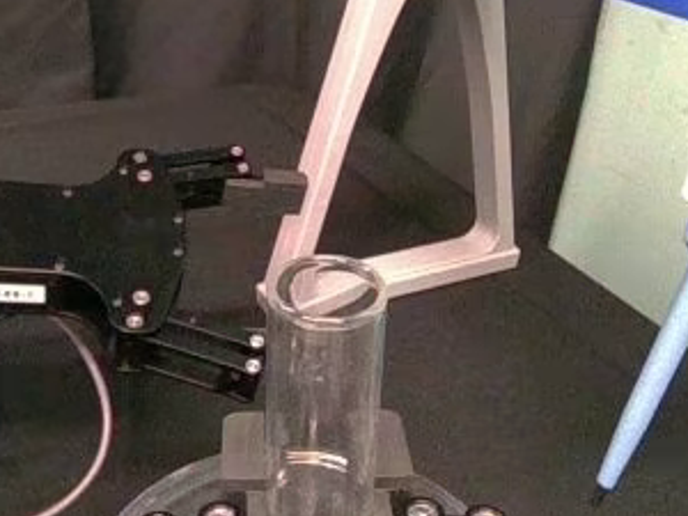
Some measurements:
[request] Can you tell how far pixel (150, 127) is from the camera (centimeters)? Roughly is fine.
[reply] Roughly 72 centimeters
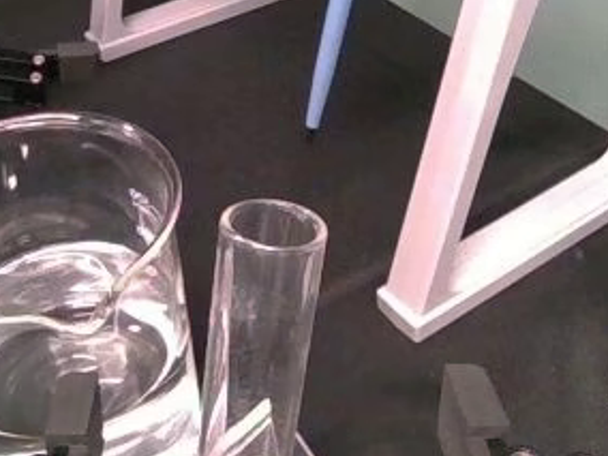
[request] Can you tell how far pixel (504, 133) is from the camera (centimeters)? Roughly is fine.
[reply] Roughly 48 centimeters
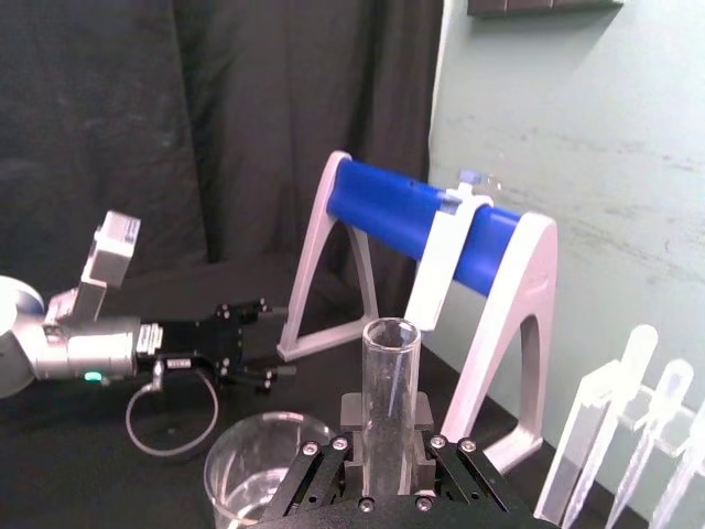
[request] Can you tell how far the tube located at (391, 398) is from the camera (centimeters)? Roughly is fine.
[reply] Roughly 13 centimeters
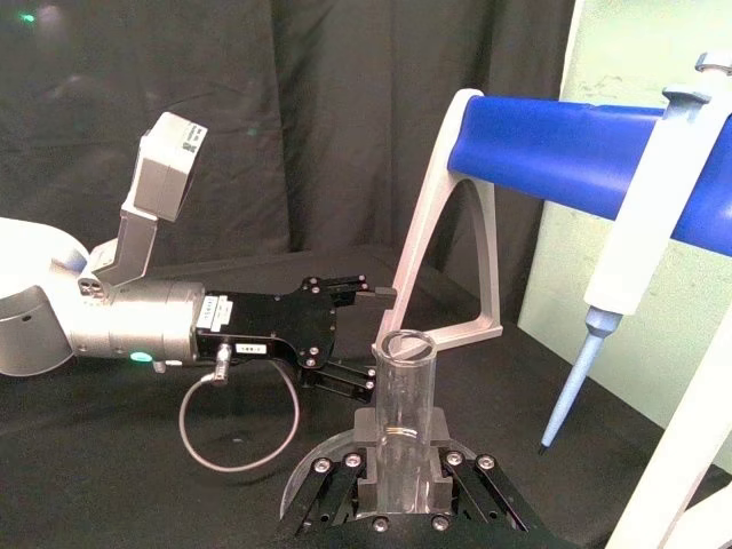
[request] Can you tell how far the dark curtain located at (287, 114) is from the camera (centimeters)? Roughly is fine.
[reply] Roughly 70 centimeters
